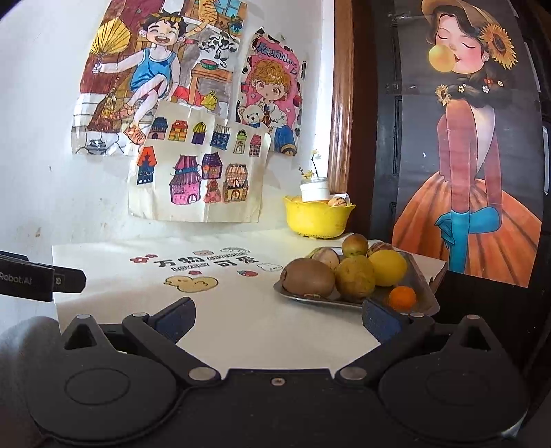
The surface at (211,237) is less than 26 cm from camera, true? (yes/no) No
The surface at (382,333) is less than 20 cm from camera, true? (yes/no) Yes
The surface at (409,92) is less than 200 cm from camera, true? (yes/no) Yes
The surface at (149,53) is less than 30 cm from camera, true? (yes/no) No
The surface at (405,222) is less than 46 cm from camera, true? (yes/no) No
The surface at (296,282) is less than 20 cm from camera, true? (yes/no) No
